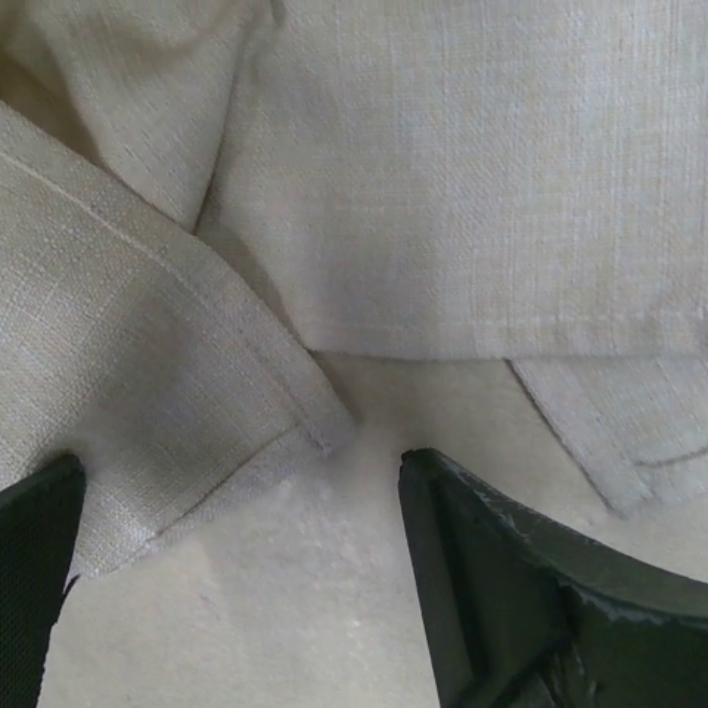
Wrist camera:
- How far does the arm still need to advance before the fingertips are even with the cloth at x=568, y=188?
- Approximately 3.2 cm
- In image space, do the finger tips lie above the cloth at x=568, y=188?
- No
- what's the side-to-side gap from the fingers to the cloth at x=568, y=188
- Right by 6.6 cm
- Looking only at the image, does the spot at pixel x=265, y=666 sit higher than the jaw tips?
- No
